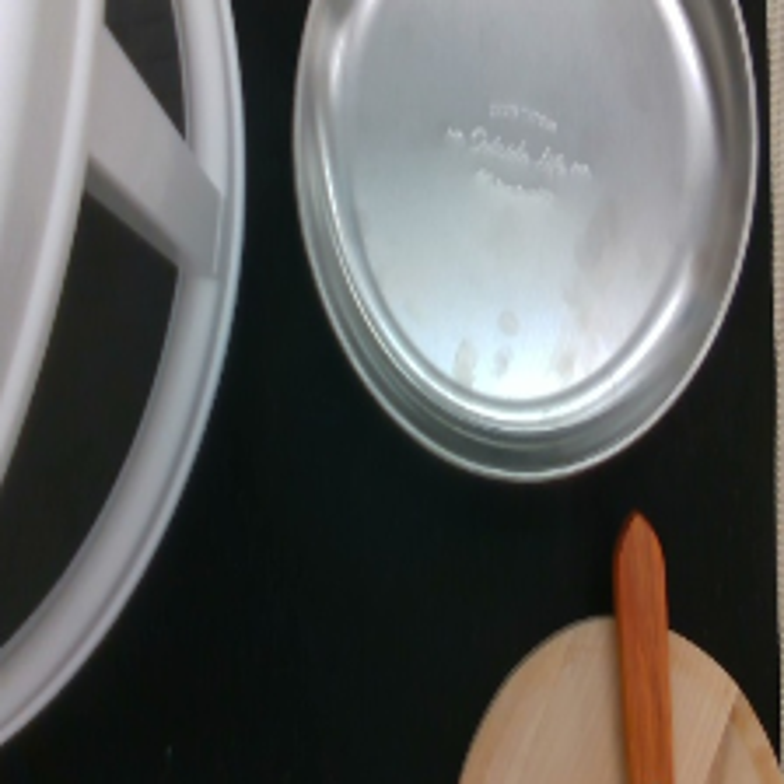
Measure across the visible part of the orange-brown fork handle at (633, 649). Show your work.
True span ≈ 1.7 cm
Edges: (616, 650), (665, 648)
Span in pixels = √((665 − 616)² + (650 − 648)²) = 49 px
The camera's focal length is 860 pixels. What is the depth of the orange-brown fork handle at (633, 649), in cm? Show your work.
Distance = focal length × true span / span in pixels = 860 × 1.7 / 49 = 29.8 cm
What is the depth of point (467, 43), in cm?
32.4
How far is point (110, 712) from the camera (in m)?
0.32
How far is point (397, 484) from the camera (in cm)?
32.0
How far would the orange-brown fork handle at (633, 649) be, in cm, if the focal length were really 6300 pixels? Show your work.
Distance = focal length × true span / span in pixels = 6300 × 1.7 / 49 = 218.6 cm
